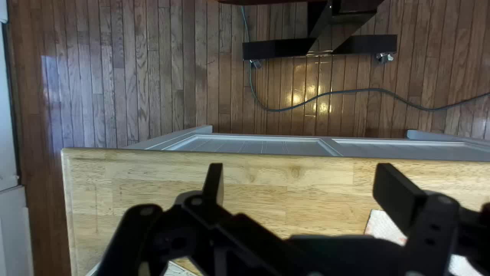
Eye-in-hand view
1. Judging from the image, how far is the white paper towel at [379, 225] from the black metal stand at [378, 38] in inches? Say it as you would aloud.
Thirty-seven inches
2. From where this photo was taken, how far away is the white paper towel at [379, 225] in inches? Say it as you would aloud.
Seventeen inches
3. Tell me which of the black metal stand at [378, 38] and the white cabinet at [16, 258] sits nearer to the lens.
The black metal stand
